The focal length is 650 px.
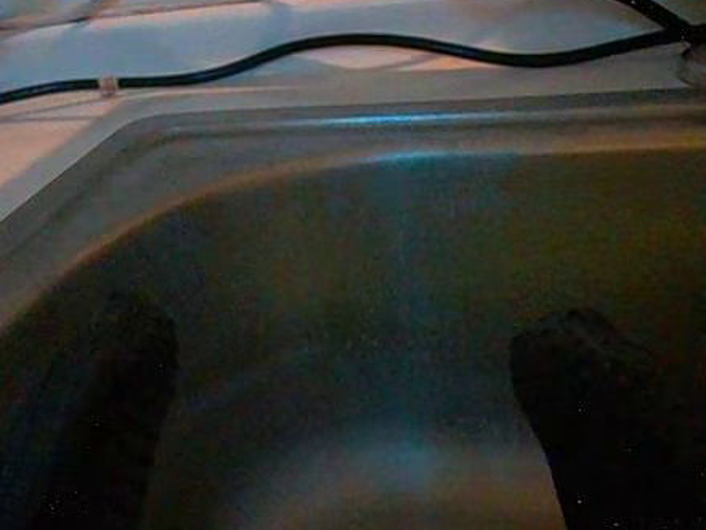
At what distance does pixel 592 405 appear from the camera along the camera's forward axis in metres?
0.083

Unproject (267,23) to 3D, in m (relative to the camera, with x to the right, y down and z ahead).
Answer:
(-0.045, -0.125, 0.329)

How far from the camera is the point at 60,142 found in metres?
0.294

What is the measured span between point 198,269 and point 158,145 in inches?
2.67

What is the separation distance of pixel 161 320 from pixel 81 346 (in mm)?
11

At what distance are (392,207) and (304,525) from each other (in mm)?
152

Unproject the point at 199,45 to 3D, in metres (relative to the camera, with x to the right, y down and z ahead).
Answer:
(-0.082, -0.117, 0.337)

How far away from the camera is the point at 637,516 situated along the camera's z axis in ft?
0.240

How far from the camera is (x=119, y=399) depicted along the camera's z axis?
71 mm

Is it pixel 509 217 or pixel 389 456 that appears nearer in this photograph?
pixel 509 217

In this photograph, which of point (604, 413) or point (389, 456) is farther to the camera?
point (389, 456)

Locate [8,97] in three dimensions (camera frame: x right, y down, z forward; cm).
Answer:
(-18.3, -8.9, 32.8)

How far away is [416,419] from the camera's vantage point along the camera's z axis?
29.4 cm

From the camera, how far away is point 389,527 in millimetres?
288

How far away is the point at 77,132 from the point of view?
0.303 meters

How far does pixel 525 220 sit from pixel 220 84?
17.6 centimetres

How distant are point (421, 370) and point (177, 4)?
0.232 metres

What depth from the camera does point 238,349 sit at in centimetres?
25.8

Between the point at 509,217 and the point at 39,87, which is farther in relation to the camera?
the point at 39,87

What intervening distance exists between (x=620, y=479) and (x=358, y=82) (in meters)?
0.267

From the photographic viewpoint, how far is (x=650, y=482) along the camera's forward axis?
0.072m

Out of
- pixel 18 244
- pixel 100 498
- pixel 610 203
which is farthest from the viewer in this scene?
pixel 610 203

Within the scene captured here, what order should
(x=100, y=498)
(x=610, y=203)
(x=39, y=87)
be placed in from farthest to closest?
(x=39, y=87) → (x=610, y=203) → (x=100, y=498)
